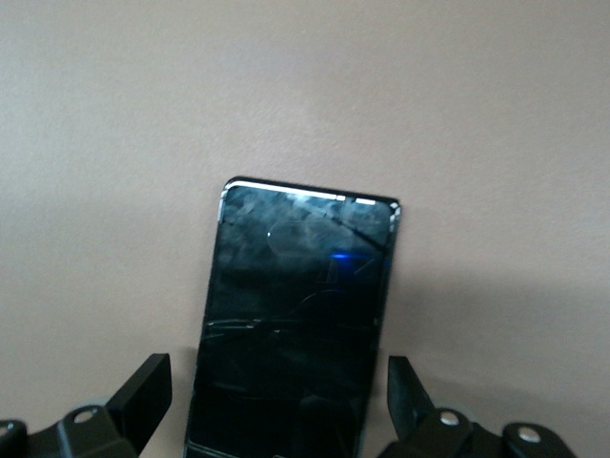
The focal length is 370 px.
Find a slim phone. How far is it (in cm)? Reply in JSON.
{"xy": [296, 316], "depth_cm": 15.4}
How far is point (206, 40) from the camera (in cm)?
16.3
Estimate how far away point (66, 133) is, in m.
0.170
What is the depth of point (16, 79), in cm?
17.3
